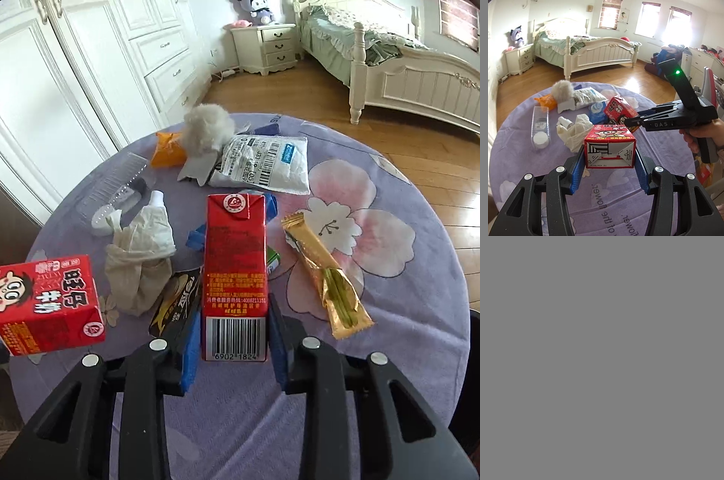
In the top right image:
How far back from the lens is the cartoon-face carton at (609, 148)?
9.7 centimeters
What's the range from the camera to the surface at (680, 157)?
22.8 centimeters
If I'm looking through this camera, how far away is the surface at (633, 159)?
9.9 centimeters
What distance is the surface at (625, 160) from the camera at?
9.9 centimeters
